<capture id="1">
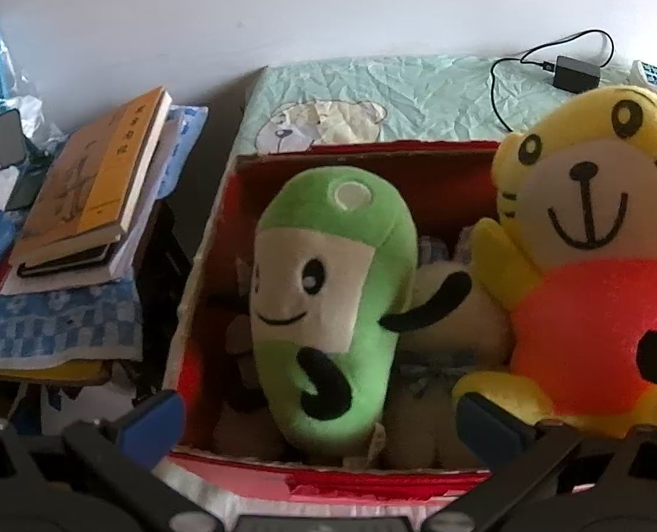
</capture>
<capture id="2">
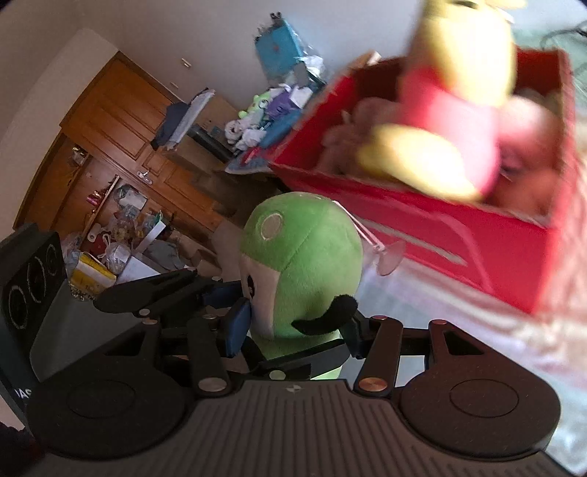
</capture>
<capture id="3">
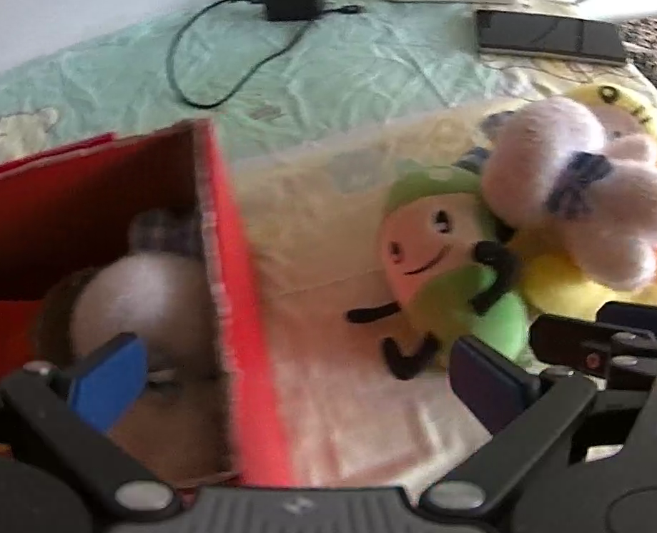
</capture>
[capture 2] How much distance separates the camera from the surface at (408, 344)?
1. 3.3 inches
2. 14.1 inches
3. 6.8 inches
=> 1
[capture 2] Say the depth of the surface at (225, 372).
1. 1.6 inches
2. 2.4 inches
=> 2
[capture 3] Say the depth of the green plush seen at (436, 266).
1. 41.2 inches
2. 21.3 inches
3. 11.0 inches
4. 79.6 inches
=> 3
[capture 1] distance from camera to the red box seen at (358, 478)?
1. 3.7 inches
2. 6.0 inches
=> 2
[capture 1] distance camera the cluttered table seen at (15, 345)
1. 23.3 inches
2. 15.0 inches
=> 2
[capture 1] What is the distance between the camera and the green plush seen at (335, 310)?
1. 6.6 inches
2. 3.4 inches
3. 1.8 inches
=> 1
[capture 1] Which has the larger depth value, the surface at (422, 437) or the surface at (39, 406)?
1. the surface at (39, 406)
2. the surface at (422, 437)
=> 1
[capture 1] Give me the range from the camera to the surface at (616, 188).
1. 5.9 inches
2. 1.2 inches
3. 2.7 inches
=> 1
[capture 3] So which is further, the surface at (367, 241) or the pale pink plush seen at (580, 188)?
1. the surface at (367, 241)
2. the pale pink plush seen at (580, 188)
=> 1
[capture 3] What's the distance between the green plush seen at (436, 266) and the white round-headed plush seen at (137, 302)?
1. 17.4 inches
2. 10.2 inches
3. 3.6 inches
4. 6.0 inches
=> 4
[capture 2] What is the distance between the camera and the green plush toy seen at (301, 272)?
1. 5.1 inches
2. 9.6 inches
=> 1
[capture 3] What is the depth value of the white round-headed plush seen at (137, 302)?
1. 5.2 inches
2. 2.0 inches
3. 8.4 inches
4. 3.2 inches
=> 3
